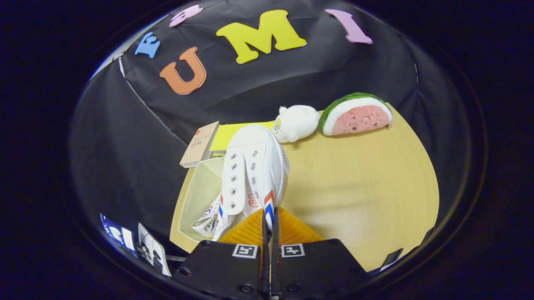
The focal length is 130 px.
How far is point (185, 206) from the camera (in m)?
0.30
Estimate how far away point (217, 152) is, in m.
0.51
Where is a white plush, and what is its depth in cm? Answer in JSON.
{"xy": [295, 124], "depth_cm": 45.2}
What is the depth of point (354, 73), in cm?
46.5
